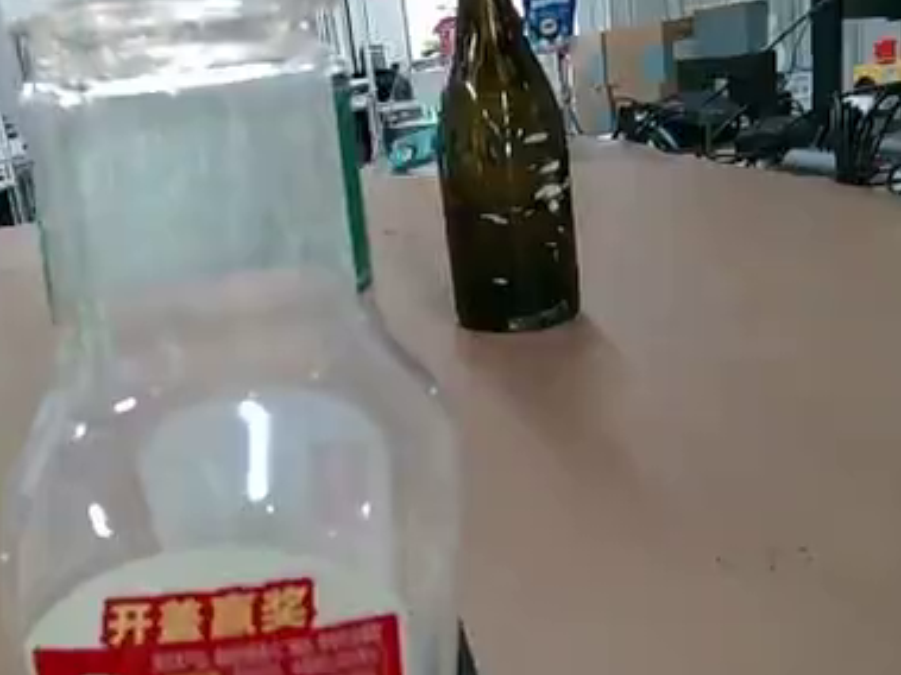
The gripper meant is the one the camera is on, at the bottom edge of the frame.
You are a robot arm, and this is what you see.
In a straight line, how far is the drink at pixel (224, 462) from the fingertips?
6.8cm
